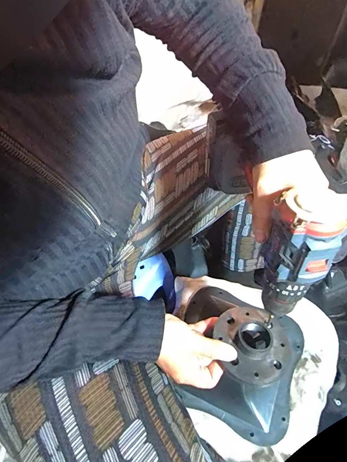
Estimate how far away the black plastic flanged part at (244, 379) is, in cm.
40.3
